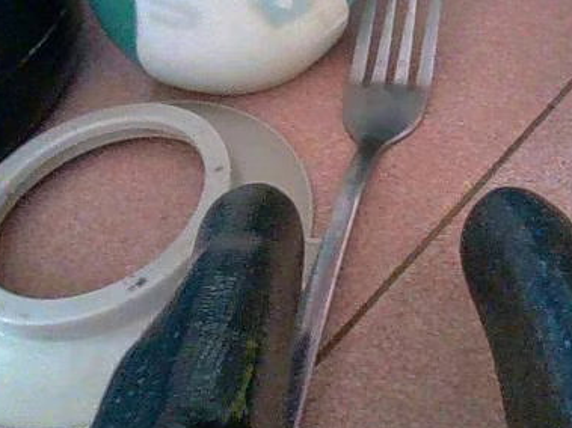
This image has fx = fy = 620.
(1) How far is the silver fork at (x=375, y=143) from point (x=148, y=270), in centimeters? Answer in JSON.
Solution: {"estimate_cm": 6.5}
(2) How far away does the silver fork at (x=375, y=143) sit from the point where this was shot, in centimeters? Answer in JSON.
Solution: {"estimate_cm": 15.6}
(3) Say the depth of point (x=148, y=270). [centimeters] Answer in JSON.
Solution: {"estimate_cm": 13.1}
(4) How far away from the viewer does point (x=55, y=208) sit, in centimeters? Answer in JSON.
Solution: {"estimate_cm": 16.4}
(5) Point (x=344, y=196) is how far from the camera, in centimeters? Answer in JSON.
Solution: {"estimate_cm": 14.8}
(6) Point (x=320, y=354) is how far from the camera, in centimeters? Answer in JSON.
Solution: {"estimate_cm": 12.5}
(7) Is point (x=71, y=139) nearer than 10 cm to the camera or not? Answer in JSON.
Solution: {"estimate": false}
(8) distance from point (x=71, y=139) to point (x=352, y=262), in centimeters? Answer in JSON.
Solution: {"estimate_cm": 8.5}
